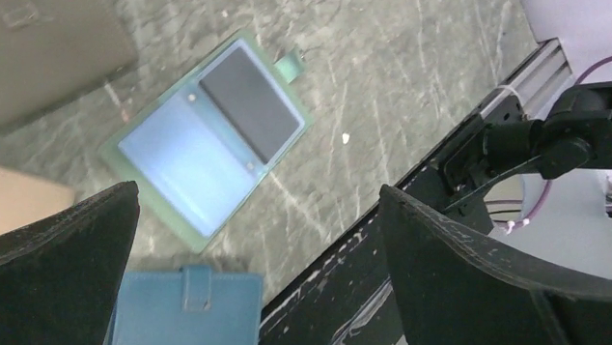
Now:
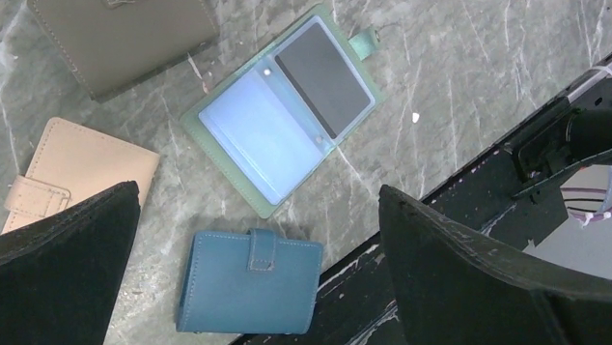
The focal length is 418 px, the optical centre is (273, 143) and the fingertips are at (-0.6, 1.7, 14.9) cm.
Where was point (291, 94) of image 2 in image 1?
[218, 120]
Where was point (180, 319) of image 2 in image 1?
out of view
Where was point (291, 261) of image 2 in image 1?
[229, 297]
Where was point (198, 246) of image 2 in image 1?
[124, 290]
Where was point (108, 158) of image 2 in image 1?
[11, 199]
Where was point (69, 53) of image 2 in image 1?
out of view
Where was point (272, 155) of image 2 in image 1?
[202, 184]
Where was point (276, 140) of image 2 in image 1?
[205, 169]
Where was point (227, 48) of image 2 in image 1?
[147, 74]
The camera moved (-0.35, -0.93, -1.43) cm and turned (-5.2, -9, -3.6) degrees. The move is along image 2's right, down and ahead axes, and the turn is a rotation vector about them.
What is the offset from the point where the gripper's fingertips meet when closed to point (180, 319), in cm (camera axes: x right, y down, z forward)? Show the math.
Same point in image 1: out of view, so can't triangulate
Estimated depth: about 29.9 cm
Right of the camera = (x - centre x) * depth / focal length = (180 - 273) * 29.9 / 418 = -6.7 cm
Down from the camera = (y - centre y) * depth / focal length = (319 - 143) * 29.9 / 418 = 12.6 cm
Offset = (right, down, depth) - fingertips = (-6.7, 12.6, 29.9) - (-0.6, 1.7, 14.9) = (-6.1, 10.9, 15.0) cm
Between the fingers? no
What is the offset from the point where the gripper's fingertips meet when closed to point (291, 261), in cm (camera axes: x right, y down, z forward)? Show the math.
Same point in image 1: (229, 297)
Lens distortion: small
With the camera's turn undone = (229, 297) rotated by (5.2, 9, 3.6) degrees = (287, 254)
Parallax in y = 254 - 261 = -7 px, too small to triangulate
Estimated depth: about 32.4 cm
Right of the camera = (x - centre x) * depth / focal length = (291 - 273) * 32.4 / 418 = 1.4 cm
Down from the camera = (y - centre y) * depth / focal length = (261 - 143) * 32.4 / 418 = 9.1 cm
Offset = (right, down, depth) - fingertips = (1.4, 9.1, 32.4) - (-0.6, 1.7, 14.9) = (2.0, 7.4, 17.5) cm
Between the fingers? no
